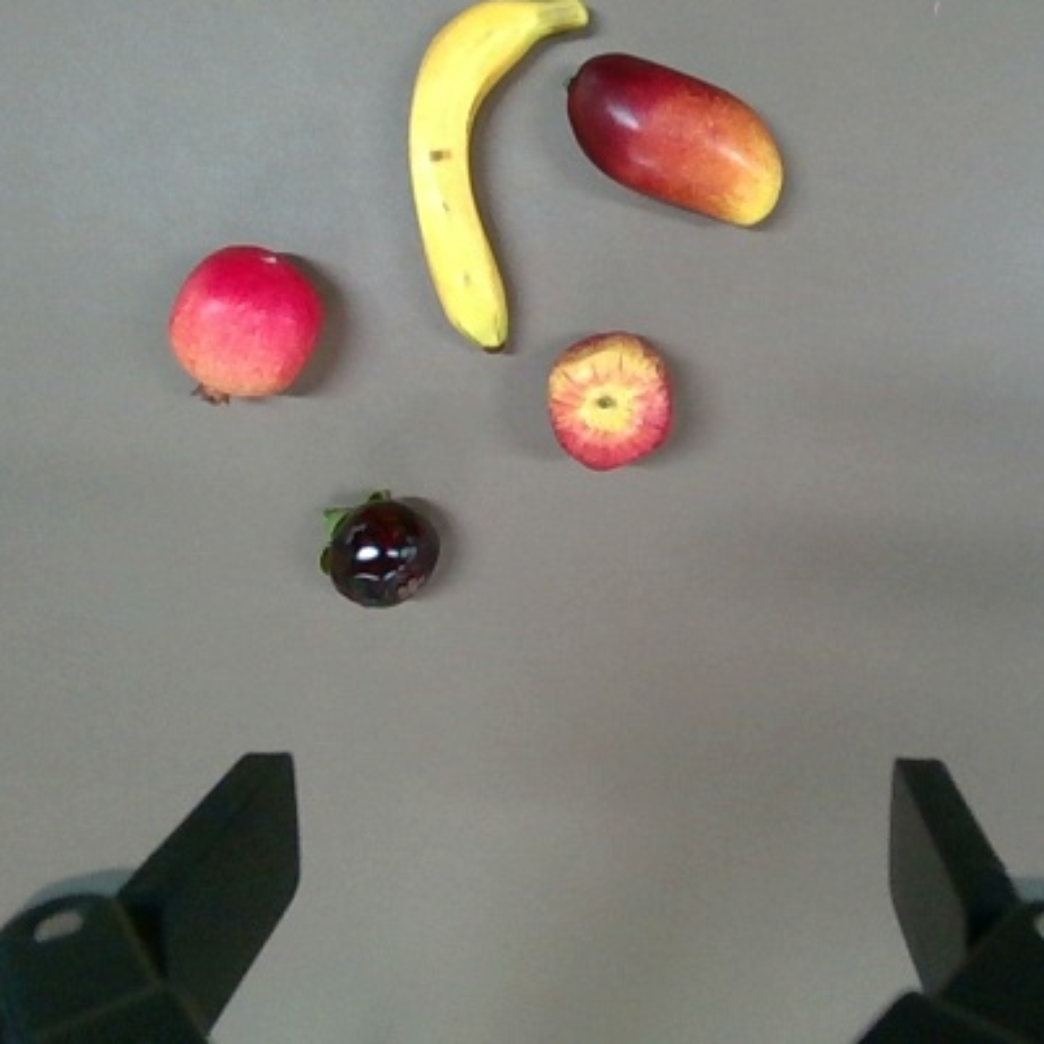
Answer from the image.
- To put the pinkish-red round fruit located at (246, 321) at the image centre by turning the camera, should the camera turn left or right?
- left
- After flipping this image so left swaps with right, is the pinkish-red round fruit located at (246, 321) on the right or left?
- right
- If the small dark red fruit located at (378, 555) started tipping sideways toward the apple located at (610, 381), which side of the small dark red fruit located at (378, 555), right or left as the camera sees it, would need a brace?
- right
